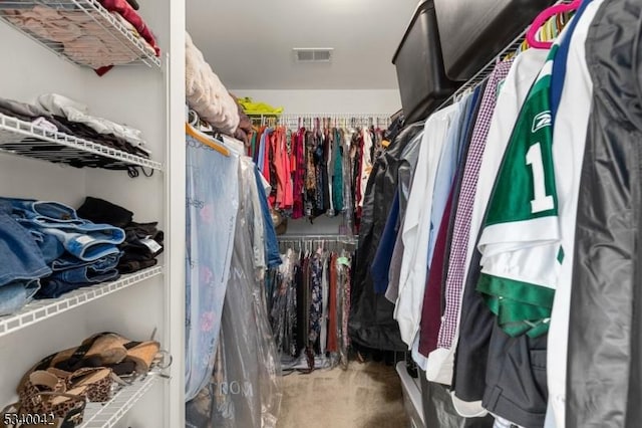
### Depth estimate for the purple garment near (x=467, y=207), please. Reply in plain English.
In this image, the depth of the purple garment near (x=467, y=207) is roughly 3.5 feet.

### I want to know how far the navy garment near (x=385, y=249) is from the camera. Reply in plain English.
Relative to the camera, the navy garment near (x=385, y=249) sits at a depth of 5.5 feet.

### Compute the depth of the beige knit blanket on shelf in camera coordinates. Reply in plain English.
From where the picture was taken, the beige knit blanket on shelf is about 6.5 feet away.

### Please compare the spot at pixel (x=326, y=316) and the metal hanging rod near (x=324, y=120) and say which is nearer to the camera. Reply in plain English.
Comparing how far the spot at pixel (x=326, y=316) and the metal hanging rod near (x=324, y=120) are from the camera, the nearer is the spot at pixel (x=326, y=316).

